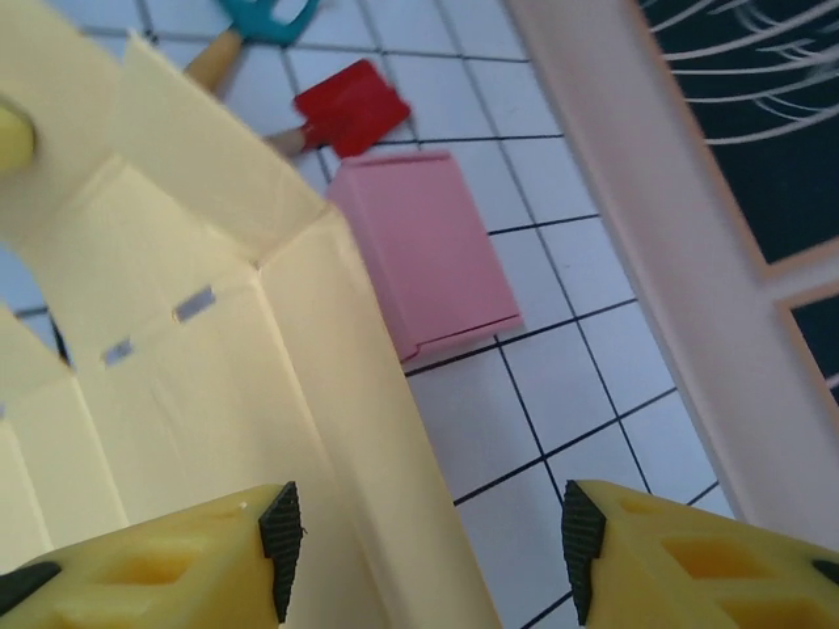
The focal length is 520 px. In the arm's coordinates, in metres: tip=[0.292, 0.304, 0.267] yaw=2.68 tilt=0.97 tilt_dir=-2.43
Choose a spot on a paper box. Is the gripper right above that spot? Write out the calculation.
Paper box: at (249, 393)
Spot straight below the gripper: (382, 516)
Gap right in the image: about -0.025 m
Gap up in the image: about 0.031 m
Image right, in the arm's axes = (cos(yaw), sin(yaw)) = (cos(2.68), sin(2.68)) = (-0.895, 0.445)
Image up, in the arm's axes = (-sin(yaw), cos(yaw)) = (-0.445, -0.895)
Move = gap right * image right + gap up * image up = -0.025 * (-0.895, 0.445) + 0.031 * (-0.445, -0.895) = (0.009, -0.039) m
Goal = tip + move = (0.292, 0.304) + (0.009, -0.039) = (0.301, 0.265) m
Length of the move = sqrt(0.009^2 + (-0.039)^2) = 0.040 m
Lined up (within 0.02 m)? 0.040 >= 0.02, so no
